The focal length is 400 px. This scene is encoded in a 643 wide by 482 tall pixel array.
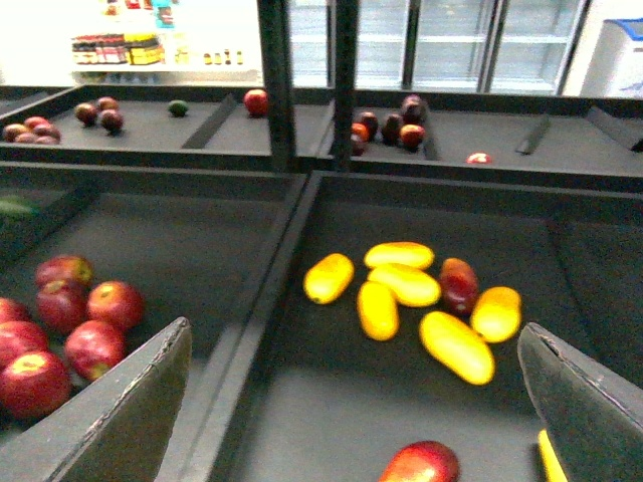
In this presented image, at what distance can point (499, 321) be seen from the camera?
59.8 cm

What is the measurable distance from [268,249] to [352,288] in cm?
16.4

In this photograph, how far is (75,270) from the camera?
27.18 inches

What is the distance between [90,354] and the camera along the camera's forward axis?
51.7 cm

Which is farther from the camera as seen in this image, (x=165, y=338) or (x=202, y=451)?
(x=202, y=451)

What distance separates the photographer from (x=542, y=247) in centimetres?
81.3

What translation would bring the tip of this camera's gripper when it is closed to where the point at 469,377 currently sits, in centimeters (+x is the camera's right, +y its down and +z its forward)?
(19.3, 15.6, 43.9)

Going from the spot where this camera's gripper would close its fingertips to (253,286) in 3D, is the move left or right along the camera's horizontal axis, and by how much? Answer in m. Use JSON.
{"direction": "left", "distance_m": 0.112}

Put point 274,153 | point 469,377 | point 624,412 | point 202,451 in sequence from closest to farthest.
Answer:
point 624,412 → point 202,451 → point 469,377 → point 274,153

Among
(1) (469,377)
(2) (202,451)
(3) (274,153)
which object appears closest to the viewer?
(2) (202,451)

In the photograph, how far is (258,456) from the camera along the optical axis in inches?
18.59

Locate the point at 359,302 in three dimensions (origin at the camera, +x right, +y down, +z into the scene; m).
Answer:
(0.061, 0.093, 0.653)

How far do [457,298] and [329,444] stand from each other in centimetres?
31.0

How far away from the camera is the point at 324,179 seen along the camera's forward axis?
0.930m

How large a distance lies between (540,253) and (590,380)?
2.676 feet

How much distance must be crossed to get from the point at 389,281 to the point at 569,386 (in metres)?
0.598

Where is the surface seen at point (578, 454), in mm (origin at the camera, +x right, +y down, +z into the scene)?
(52, 43, 81)

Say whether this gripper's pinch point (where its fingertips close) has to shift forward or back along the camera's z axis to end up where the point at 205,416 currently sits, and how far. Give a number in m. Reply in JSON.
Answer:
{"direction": "forward", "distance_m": 0.333}

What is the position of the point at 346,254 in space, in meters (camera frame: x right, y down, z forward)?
(0.048, 0.017, 0.794)

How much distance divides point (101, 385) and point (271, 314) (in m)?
0.509

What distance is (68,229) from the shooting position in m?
0.902

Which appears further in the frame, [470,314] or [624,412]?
[470,314]

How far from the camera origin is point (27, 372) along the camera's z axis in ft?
1.557

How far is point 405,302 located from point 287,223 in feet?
0.891

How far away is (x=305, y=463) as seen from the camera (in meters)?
0.463

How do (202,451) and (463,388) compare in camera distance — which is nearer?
(202,451)

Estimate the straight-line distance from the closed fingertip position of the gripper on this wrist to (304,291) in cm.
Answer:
60.9
